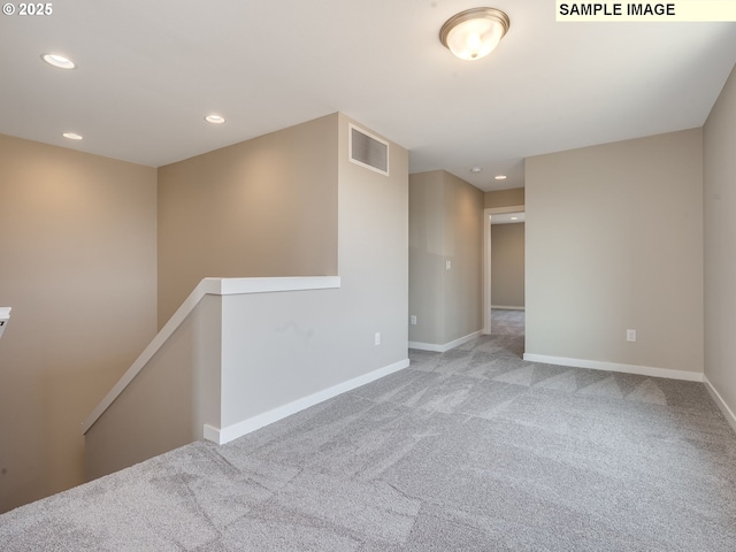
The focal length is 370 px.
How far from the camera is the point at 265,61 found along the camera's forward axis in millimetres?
2346

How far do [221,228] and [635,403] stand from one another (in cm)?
417

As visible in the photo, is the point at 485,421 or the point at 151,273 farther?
the point at 151,273

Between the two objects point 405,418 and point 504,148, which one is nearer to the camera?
point 405,418

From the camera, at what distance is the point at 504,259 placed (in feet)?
34.4

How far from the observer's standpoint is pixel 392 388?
3.28 m

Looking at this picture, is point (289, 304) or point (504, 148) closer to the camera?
point (289, 304)

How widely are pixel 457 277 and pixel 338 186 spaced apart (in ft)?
9.06

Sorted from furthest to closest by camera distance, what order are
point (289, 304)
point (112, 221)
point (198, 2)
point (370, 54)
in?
point (112, 221)
point (289, 304)
point (370, 54)
point (198, 2)

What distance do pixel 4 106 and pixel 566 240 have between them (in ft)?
17.4

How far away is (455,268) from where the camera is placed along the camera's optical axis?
5258 mm

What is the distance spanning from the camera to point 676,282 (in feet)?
11.6

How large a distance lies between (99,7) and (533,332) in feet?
14.9

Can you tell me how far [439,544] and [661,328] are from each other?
3.48m

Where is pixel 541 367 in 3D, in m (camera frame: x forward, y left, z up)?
(4.01, -1.87, -0.99)

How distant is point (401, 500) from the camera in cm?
164

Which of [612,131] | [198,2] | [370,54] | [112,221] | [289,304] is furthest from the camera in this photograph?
[112,221]

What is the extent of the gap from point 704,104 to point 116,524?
4571 mm

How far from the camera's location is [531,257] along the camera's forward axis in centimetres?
430

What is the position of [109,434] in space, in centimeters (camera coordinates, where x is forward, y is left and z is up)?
(317, 220, -135)

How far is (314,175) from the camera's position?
327 centimetres

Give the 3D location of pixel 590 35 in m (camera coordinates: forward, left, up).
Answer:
(2.06, -1.24, 1.34)

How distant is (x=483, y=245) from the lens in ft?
20.4
